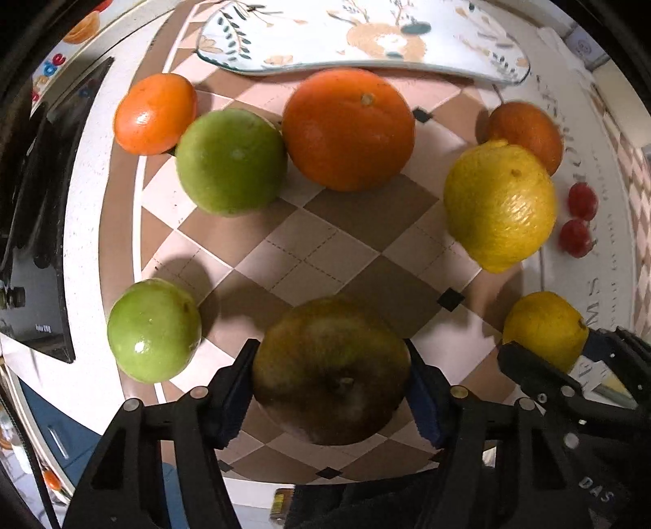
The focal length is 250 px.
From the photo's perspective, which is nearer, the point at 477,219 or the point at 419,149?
the point at 477,219

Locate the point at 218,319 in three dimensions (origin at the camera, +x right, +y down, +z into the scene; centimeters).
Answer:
(-6.3, 2.5, 13.4)

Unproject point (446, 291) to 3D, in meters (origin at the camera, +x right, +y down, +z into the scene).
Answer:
(0.067, 0.009, 0.128)

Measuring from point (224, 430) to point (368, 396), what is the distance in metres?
0.048

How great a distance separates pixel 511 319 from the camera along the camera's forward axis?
0.115 meters

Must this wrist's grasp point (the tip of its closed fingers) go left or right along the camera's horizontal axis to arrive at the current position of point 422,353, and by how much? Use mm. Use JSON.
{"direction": "right", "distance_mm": 54}

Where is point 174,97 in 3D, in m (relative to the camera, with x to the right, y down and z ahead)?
(-0.088, -0.103, 0.096)

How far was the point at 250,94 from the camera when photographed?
129mm

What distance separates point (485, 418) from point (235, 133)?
132 mm

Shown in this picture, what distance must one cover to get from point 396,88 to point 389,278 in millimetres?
126

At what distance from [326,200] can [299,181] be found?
0.018 meters

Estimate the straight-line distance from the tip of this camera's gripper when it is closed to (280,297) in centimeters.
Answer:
3.4

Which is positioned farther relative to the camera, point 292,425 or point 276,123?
point 276,123

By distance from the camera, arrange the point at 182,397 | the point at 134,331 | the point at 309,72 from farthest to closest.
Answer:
the point at 309,72
the point at 134,331
the point at 182,397

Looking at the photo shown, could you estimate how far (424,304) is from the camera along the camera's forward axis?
12.9 centimetres

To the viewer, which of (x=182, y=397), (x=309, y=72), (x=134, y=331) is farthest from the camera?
(x=309, y=72)

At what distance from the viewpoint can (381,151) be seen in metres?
0.084

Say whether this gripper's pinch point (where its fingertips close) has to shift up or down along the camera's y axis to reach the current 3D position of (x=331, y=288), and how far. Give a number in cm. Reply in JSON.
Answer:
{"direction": "up", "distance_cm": 2.8}

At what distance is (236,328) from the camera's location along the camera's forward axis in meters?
0.133

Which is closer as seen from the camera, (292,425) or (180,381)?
(292,425)

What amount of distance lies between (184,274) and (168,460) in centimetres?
17.4

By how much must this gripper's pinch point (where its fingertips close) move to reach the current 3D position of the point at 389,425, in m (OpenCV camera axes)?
(0.039, 0.058, 0.001)

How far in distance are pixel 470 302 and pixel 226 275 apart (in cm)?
14.1

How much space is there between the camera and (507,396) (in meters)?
0.129

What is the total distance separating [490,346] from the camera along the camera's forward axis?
128 mm

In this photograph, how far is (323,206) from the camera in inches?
5.11

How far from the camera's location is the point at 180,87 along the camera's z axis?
9.7 centimetres
